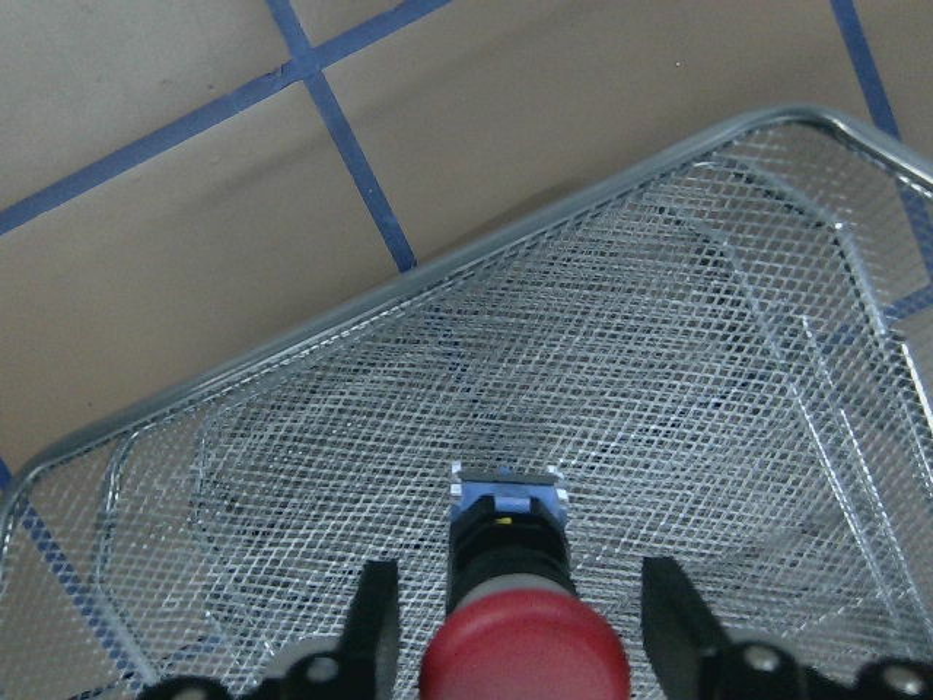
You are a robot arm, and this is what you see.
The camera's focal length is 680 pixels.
* **jaw tip to the red cap distance (centimetres):** 3
